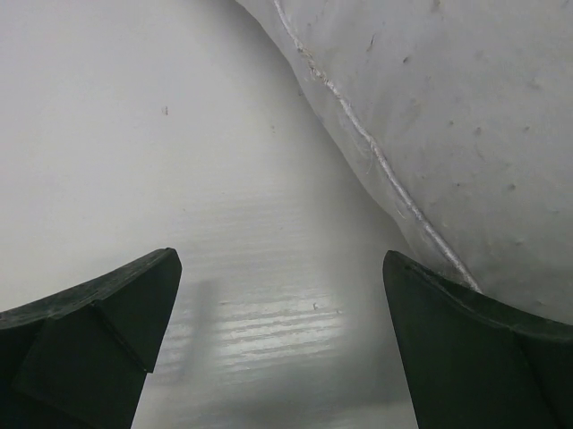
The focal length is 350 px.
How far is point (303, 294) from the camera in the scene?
0.606ft

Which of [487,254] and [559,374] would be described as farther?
[487,254]

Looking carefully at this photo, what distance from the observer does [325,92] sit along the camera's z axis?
0.457ft

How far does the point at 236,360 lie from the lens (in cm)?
17.2

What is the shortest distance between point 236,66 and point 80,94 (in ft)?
0.356

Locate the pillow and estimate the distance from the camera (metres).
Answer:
(466,117), 0.087 metres

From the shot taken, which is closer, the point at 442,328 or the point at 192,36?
the point at 442,328

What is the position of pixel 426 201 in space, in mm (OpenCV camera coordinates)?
(41, -5, 106)

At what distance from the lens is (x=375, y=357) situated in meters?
0.173

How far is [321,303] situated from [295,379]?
0.039 meters

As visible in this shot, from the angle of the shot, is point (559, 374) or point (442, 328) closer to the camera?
point (559, 374)

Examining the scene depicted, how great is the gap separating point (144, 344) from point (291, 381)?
8.1 centimetres

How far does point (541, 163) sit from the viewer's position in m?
0.075

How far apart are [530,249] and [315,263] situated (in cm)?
12.0

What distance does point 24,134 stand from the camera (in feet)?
0.733

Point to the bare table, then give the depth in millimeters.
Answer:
[135, 134], 223 millimeters

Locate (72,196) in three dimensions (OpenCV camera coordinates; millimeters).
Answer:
(-129, -13, 206)

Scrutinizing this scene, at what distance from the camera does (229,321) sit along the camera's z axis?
17.9 cm

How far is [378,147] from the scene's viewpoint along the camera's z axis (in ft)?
0.397
